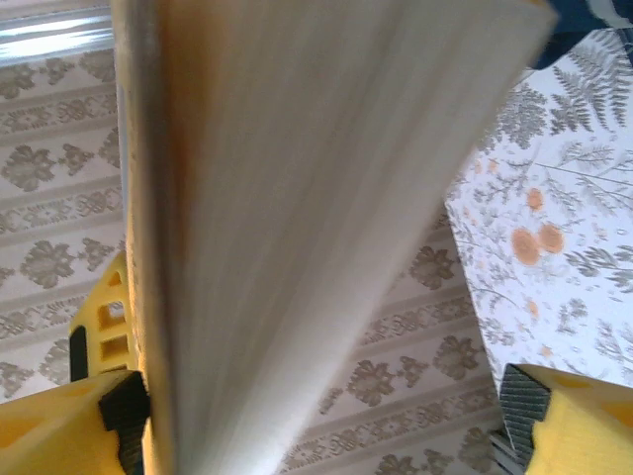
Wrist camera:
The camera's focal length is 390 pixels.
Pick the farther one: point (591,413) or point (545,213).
Point (545,213)
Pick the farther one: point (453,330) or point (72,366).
Point (453,330)
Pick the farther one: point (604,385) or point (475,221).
Point (475,221)
